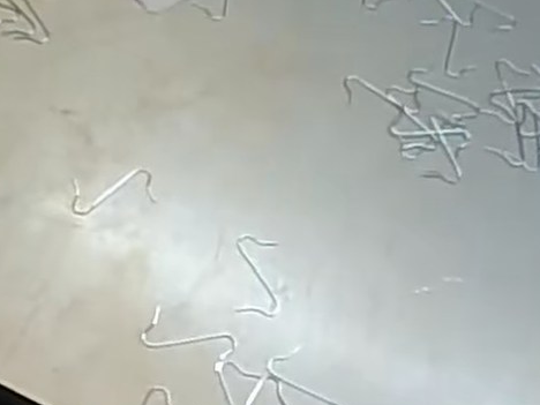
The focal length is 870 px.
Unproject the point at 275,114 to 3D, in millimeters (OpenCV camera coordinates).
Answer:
(2, -39, 390)

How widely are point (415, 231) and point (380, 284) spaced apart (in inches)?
1.19

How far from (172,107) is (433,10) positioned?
0.140 meters

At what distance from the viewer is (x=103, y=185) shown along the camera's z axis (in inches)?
14.19

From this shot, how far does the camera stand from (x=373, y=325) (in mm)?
349

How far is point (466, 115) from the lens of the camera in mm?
405

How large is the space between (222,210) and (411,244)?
80 millimetres

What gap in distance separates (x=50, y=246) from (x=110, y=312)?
0.122 feet

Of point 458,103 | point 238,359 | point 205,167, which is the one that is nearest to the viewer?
point 238,359

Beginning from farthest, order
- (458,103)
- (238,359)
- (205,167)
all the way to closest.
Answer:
1. (458,103)
2. (205,167)
3. (238,359)

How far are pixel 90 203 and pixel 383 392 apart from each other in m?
0.138

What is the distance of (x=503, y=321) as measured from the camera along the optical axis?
0.360 metres

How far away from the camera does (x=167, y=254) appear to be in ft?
1.145

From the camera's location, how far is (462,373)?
0.345 m

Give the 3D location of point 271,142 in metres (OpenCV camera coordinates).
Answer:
(0.000, -0.026, 0.383)

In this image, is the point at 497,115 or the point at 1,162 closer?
the point at 1,162

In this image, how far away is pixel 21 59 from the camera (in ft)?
1.269

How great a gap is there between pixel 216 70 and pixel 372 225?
0.327 ft

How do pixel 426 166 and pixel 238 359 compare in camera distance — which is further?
pixel 426 166

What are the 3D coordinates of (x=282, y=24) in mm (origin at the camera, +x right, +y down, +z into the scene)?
(5, -83, 417)

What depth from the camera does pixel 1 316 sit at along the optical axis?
32.5 centimetres

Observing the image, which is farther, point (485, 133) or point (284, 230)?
point (485, 133)

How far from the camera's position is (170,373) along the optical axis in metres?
0.325
